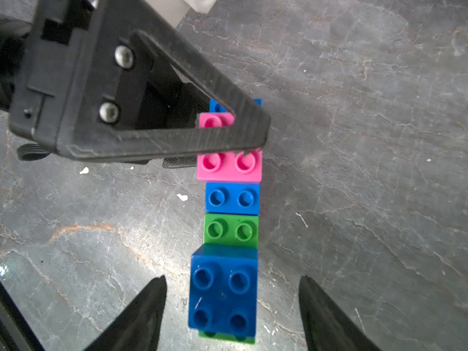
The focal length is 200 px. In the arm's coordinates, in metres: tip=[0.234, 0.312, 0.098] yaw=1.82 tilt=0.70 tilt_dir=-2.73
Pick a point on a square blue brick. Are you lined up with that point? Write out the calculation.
Square blue brick: pixel (223, 292)
Spot straight below the gripper: (234, 287)
Error right in the picture ~ -0.004 m
Error up in the picture ~ 0.002 m
Picture right, in the arm's axes = (cos(yaw), sin(yaw)) = (cos(1.82), sin(1.82)) = (-0.247, 0.969)
Picture up, in the arm's axes = (-sin(yaw), cos(yaw)) = (-0.969, -0.247)
Move = error right * picture right + error up * picture up = -0.004 * (-0.247, 0.969) + 0.002 * (-0.969, -0.247) = (-0.001, -0.004) m
Target = tip + move = (0.234, 0.312) + (-0.001, -0.004) = (0.233, 0.308) m
Length of the move = sqrt((-0.001)**2 + (-0.004)**2) = 0.004 m
Lined up (within 0.02 m)? 0.004 < 0.02, so yes
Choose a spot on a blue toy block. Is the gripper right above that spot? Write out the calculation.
Blue toy block: pixel (230, 197)
Spot straight below the gripper: (234, 287)
Error right in the picture ~ -0.003 m
Error up in the picture ~ 0.041 m
Picture right, in the arm's axes = (cos(yaw), sin(yaw)) = (cos(1.82), sin(1.82)) = (-0.247, 0.969)
Picture up, in the arm's axes = (-sin(yaw), cos(yaw)) = (-0.969, -0.247)
Move = error right * picture right + error up * picture up = -0.003 * (-0.247, 0.969) + 0.041 * (-0.969, -0.247) = (-0.039, -0.013) m
Target = tip + move = (0.234, 0.312) + (-0.039, -0.013) = (0.195, 0.299) m
Length of the move = sqrt((-0.039)**2 + (-0.013)**2) = 0.041 m
Lined up (within 0.02 m)? 0.041 >= 0.02, so no
